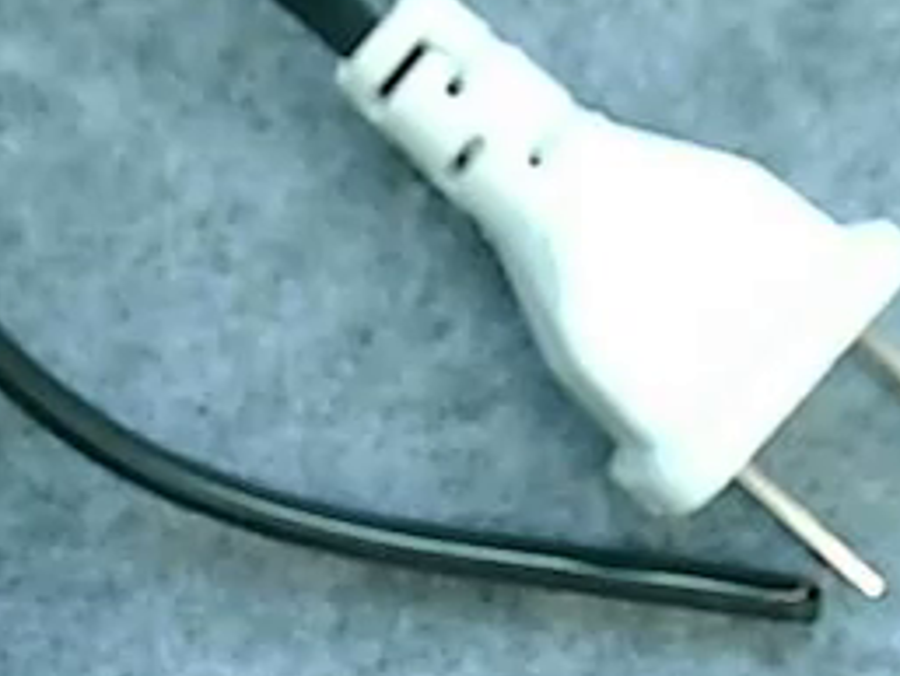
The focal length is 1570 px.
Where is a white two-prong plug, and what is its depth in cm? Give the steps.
Pixel: (691, 295)
Opposite edges: (592, 416), (729, 155)
Span in the image = √((729 − 592)² + (416 − 155)²) = 295 px
Actual span ≈ 2.2 cm
Depth = focal length × actual span ÷ span in the image = 1570 × 2.2 ÷ 295 = 11.7 cm
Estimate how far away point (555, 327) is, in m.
0.12
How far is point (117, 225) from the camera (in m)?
0.13
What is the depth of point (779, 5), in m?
0.13
